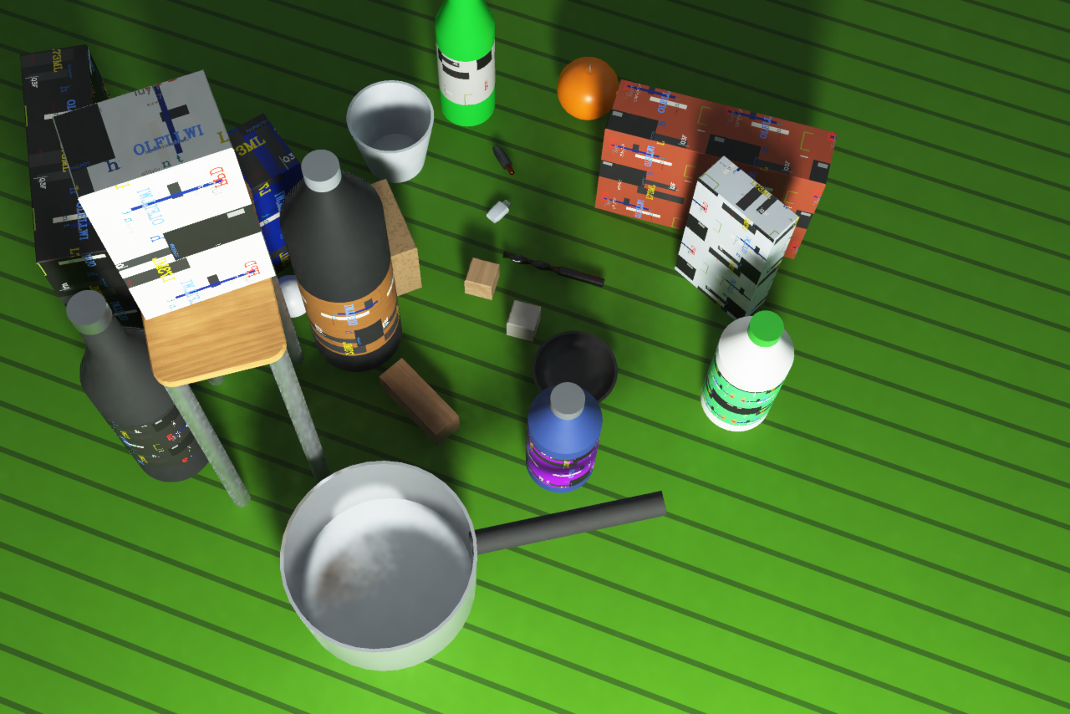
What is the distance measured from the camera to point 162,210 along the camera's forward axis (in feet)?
2.85

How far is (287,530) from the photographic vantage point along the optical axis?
1.15 m

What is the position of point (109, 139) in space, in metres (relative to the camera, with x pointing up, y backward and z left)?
(0.138, -0.840, 0.271)

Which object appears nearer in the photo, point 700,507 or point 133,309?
point 133,309

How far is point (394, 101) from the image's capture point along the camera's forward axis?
54.49 inches

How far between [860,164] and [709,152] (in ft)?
0.83

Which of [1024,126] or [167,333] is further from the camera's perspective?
[1024,126]

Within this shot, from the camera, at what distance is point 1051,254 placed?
4.554ft

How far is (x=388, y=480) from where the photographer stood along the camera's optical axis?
1.21 meters

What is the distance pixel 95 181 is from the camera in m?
0.83

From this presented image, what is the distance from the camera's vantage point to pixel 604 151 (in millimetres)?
1297

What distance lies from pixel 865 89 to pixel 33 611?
1014mm

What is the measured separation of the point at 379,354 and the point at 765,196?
1.313 ft

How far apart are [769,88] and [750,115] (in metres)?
0.21

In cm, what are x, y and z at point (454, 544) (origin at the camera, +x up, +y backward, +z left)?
(-17.6, -124.1, 7.6)

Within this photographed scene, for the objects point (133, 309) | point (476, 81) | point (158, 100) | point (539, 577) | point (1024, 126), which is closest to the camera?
point (158, 100)

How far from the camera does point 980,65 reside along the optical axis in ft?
4.87
